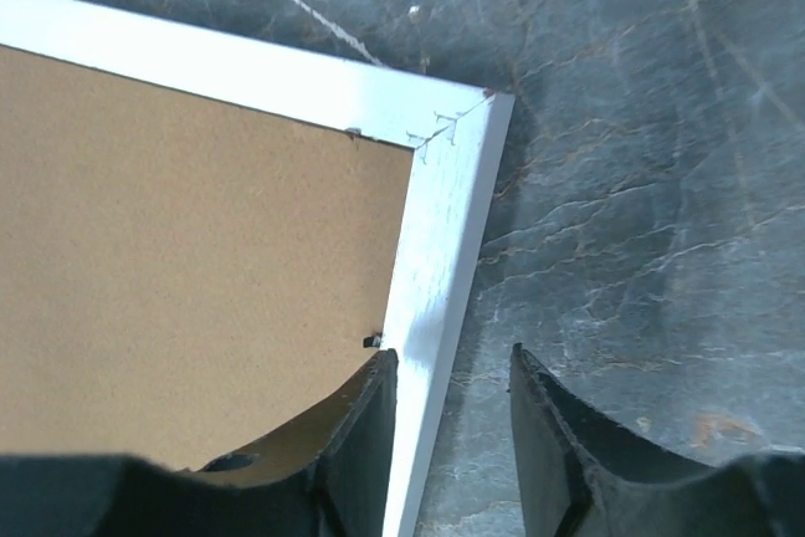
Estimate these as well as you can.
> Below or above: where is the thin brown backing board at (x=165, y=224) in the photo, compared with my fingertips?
The thin brown backing board at (x=165, y=224) appears above the fingertips in the photo.
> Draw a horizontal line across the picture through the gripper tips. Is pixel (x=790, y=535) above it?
No.
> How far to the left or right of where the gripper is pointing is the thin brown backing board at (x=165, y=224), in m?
It comes to 0.106 m left.
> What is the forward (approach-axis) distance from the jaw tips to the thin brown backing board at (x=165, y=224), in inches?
Estimated 2.5 in.
